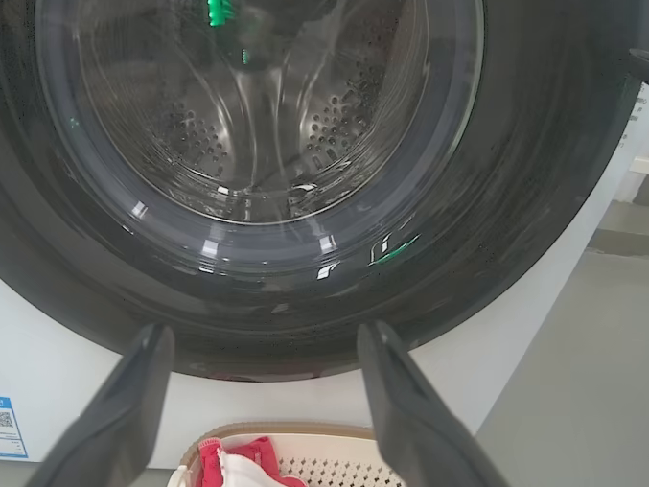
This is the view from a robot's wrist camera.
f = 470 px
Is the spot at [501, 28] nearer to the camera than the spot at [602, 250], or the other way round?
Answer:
The spot at [501, 28].
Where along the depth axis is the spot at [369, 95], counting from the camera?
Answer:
38.2 centimetres.
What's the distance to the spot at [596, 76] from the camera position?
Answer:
32.7 centimetres.
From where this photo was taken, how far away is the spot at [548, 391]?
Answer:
86.3 centimetres.
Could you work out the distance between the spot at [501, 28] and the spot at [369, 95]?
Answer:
9.9 centimetres.
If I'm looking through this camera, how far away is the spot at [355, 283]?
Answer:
40.6 centimetres.
